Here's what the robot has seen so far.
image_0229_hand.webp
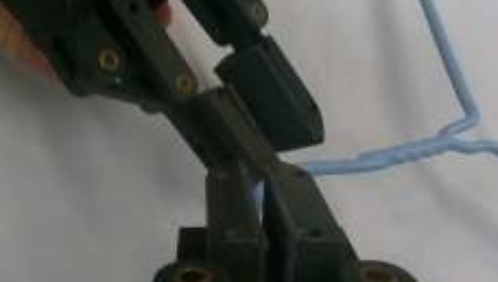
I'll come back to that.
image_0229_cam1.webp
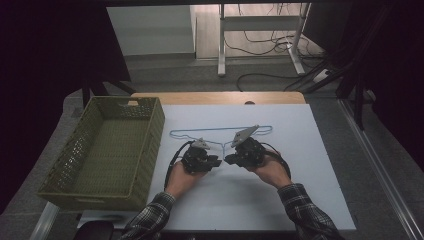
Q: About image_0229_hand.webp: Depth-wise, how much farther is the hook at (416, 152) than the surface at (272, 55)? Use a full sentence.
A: Along the optical axis, the hook at (416, 152) is offset behind the surface at (272, 55) by 3.9 cm.
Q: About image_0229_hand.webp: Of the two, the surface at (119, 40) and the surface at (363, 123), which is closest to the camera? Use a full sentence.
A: Of the surface at (119, 40) and the surface at (363, 123), the one in front from the camera's view is the surface at (119, 40).
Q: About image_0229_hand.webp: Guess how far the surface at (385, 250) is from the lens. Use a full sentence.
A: Seen from the camera, the surface at (385, 250) lies at a depth of 17.9 cm.
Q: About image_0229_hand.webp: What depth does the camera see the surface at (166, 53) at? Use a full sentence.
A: The depth of the surface at (166, 53) is 13.8 cm.
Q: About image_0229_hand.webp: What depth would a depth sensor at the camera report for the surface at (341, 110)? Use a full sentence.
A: Measured from the camera, the surface at (341, 110) is 20.6 cm away.
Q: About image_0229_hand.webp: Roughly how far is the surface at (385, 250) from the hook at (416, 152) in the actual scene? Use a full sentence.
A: The distance of the surface at (385, 250) from the hook at (416, 152) is about 4.4 cm.
